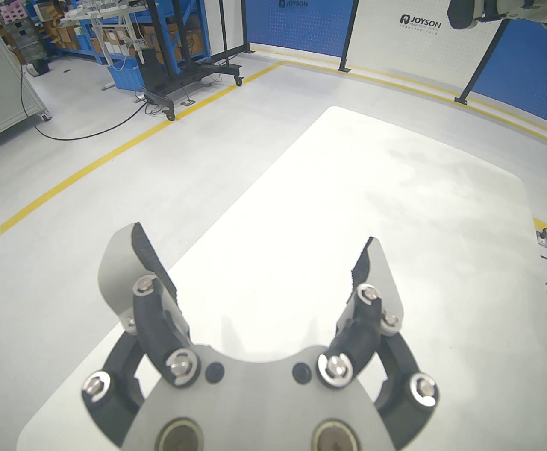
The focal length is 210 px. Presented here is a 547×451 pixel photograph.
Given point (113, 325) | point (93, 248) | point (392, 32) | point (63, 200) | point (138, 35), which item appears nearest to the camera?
point (113, 325)

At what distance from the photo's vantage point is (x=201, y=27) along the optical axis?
2.287 metres

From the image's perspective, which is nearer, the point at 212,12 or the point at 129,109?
the point at 129,109

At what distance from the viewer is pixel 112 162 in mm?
1494

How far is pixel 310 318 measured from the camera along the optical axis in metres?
0.289

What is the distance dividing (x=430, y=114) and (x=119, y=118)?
3080 mm

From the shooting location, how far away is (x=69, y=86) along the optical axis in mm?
2629

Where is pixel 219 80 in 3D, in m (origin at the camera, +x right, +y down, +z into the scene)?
(-0.509, -1.791, 2.391)

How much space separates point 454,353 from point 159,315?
39.0 centimetres

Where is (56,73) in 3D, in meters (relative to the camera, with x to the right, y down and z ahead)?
(-3.504, -2.656, 3.081)

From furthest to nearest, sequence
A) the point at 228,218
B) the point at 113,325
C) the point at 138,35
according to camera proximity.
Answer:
the point at 138,35
the point at 113,325
the point at 228,218

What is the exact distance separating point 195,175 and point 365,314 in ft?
4.766

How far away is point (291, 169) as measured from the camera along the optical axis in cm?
47.6

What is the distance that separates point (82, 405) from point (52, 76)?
512.0cm

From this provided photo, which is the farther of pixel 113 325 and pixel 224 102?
pixel 224 102

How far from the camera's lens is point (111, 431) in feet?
0.170

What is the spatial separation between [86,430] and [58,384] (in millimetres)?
842

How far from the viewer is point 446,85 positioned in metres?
2.095

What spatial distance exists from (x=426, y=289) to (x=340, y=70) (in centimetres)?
322.9

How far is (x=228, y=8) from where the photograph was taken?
2.469 m

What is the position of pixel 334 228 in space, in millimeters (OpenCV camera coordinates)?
(137, -1, 383)

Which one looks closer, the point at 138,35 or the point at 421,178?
the point at 421,178

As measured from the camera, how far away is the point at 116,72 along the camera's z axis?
2262 mm
